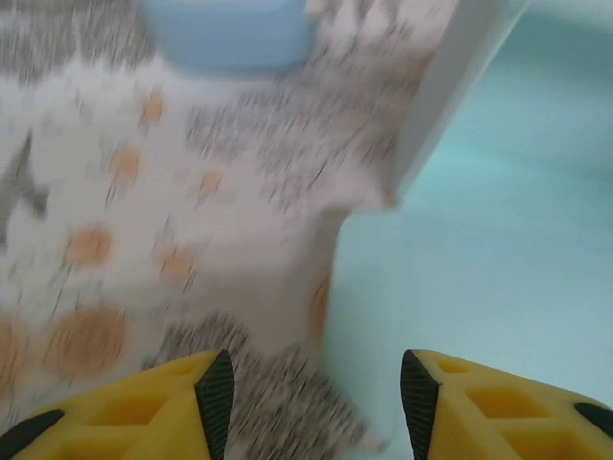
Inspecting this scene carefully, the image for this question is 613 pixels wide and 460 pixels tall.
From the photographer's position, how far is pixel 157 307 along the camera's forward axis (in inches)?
5.87

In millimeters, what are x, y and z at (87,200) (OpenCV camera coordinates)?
(-100, -13, 166)

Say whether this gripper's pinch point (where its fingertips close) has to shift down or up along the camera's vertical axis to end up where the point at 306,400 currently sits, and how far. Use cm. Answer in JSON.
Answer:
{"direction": "down", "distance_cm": 2.9}

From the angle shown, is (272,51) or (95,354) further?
(272,51)

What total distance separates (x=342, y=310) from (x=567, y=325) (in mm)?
97

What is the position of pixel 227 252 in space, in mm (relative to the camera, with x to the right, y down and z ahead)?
(-35, 9, 161)

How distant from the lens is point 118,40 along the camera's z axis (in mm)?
210

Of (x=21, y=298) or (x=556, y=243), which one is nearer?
(x=21, y=298)

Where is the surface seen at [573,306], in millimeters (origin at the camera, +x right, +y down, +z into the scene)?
(115, 33, 162)

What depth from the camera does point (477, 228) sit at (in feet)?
0.574

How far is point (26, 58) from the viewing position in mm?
199

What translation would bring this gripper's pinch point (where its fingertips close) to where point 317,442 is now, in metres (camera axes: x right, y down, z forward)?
(0.001, 0.042, 0.039)

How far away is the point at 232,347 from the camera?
145mm

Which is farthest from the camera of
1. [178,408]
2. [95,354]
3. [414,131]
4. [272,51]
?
[272,51]

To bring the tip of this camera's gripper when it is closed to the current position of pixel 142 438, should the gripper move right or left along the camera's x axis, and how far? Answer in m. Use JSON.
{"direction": "left", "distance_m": 0.027}

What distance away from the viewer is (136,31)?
21.4 centimetres

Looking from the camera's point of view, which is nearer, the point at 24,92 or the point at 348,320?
the point at 348,320

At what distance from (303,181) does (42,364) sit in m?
0.128

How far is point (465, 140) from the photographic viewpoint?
0.619 feet

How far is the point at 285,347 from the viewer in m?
0.146

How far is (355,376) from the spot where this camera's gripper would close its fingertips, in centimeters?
5.6

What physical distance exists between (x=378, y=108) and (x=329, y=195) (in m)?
0.063

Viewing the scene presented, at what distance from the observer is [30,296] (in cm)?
14.7

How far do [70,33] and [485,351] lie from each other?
0.269 m

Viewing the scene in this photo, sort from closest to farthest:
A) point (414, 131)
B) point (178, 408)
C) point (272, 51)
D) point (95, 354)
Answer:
point (178, 408) < point (95, 354) < point (414, 131) < point (272, 51)

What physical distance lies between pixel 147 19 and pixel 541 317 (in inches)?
8.82

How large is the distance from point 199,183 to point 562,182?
0.598 ft
